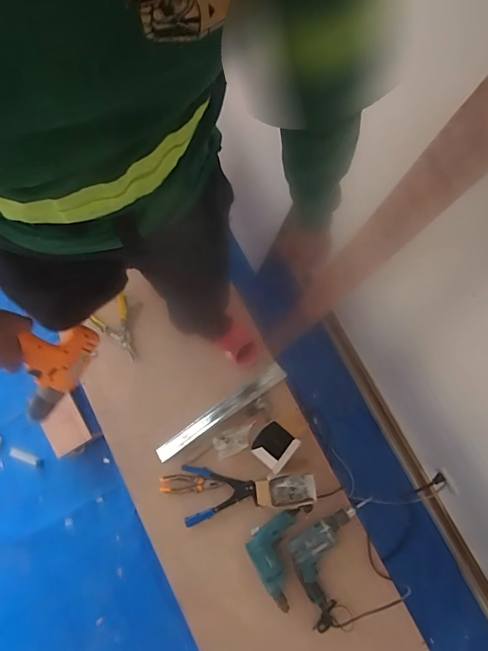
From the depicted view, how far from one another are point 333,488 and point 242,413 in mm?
352

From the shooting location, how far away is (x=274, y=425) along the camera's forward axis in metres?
1.240

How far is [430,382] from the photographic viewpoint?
1.632 m

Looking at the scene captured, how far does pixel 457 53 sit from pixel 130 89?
0.522m

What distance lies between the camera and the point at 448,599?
1.697 meters

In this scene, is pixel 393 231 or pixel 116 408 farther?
pixel 116 408

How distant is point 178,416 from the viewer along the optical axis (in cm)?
131.9

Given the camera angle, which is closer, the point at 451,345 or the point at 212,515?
the point at 212,515

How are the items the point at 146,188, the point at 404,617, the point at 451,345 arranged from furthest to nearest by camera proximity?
1. the point at 451,345
2. the point at 404,617
3. the point at 146,188

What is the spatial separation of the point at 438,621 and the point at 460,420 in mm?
870

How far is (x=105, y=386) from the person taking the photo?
131.7 cm

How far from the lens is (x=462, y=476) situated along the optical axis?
60.20 inches

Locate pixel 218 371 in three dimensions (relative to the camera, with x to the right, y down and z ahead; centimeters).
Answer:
(-8.5, 15.2, 136.4)

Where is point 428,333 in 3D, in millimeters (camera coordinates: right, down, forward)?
(730, 30, 1640)

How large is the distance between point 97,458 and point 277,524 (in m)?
1.031

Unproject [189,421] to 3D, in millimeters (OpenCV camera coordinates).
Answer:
(-174, 304, 1314)

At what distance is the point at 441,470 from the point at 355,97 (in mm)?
1499

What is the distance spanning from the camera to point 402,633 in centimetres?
114.9

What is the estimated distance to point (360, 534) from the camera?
1.204m

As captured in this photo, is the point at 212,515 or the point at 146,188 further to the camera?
the point at 212,515

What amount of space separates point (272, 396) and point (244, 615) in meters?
0.630

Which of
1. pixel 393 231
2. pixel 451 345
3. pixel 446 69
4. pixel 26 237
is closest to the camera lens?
pixel 26 237

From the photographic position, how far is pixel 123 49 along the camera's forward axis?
0.922 ft
